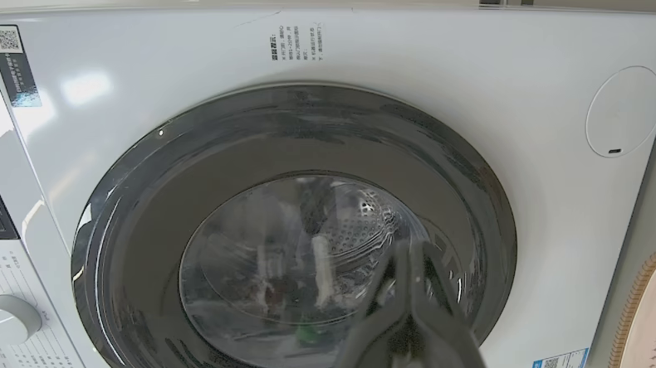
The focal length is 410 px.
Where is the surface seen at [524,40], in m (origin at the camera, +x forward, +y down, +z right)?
(0.376, -0.141, 0.188)

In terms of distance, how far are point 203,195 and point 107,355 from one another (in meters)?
0.22

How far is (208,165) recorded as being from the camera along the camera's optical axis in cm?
38.9

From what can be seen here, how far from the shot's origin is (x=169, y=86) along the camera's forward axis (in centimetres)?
38.5

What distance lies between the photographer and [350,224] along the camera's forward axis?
19.50 inches

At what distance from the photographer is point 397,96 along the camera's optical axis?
1.292 ft

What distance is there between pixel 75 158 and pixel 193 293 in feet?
0.62

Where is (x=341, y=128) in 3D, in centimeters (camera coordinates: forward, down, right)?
(38.2, -5.0, 1.3)

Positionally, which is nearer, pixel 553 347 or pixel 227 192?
pixel 227 192

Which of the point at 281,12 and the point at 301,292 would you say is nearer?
the point at 281,12

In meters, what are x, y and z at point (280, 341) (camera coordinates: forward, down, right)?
(0.550, 0.213, -0.065)

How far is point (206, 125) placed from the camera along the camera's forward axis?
1.224ft

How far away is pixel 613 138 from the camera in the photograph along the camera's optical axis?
16.61 inches

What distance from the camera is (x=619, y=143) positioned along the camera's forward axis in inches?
16.81

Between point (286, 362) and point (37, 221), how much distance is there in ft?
1.07

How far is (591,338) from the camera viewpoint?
22.05 inches

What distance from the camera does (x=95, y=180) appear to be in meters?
0.40

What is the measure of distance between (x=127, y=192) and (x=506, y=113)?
0.37m

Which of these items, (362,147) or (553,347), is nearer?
(362,147)

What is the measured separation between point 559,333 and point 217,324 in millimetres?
484

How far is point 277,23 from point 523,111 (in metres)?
0.25
